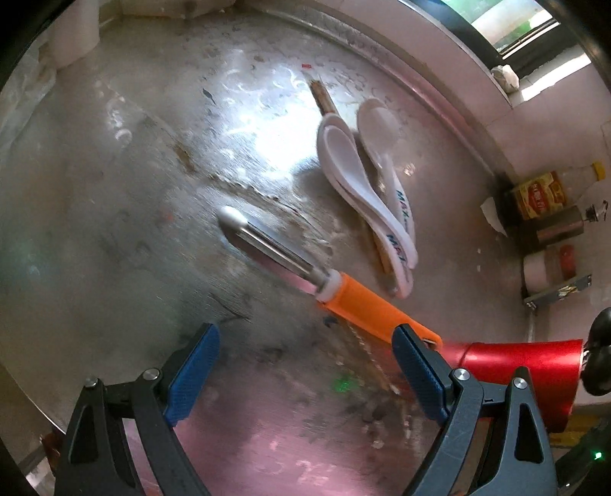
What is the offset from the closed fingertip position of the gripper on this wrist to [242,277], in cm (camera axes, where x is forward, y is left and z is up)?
(0.3, 3.5, 2.6)

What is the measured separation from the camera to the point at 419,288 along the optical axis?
0.592 feet

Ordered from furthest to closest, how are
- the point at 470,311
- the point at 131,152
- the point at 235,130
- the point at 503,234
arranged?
the point at 503,234 > the point at 470,311 > the point at 235,130 > the point at 131,152

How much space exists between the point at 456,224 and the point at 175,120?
0.943 feet

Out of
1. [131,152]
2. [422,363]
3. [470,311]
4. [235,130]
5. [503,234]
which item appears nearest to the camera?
[422,363]

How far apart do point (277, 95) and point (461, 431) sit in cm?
24.4

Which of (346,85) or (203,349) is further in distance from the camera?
(346,85)

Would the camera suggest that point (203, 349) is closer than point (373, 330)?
Yes

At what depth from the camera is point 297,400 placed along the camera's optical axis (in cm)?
12.8

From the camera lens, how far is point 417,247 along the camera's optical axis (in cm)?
18.9

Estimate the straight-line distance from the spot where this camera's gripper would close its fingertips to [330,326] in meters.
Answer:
0.024

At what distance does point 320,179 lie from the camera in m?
0.166

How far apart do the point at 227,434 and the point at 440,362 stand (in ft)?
0.404

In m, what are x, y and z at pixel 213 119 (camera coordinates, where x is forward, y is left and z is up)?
(0.144, 0.068, 0.108)

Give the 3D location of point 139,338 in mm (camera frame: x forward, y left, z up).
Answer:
(104, 93, -43)

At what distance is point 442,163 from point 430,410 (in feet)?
0.931

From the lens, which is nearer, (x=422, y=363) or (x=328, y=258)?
(x=422, y=363)

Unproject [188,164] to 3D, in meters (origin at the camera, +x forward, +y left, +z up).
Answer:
(0.132, 0.076, 0.064)

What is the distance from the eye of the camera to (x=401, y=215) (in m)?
0.161

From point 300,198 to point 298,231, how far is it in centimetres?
2.4

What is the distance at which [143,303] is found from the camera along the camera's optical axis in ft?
0.358

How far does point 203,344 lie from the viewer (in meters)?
0.093

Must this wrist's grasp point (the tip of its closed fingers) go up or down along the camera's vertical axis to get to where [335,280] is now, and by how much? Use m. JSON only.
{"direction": "up", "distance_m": 0.024}

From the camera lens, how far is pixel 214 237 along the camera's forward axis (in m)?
0.131

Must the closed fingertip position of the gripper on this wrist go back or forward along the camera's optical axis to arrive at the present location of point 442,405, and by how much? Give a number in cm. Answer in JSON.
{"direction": "back", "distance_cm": 7.3}

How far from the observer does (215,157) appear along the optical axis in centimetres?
14.0

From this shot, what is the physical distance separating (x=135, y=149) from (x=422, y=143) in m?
0.292
